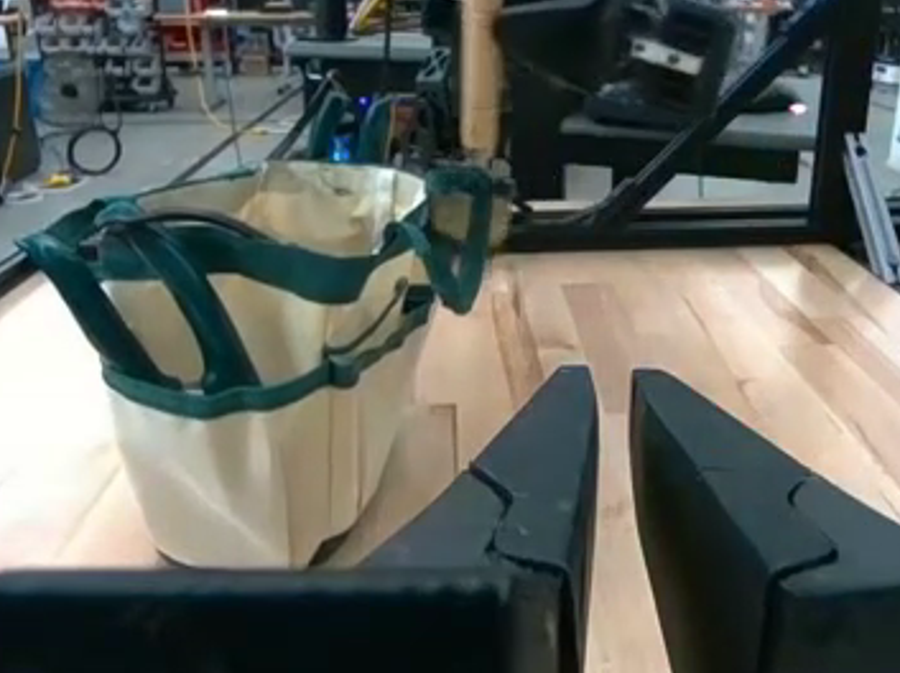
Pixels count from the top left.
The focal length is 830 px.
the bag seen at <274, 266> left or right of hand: left
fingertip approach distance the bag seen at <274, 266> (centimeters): 15.1
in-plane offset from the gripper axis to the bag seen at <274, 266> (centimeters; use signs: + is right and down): -9.6, 3.8
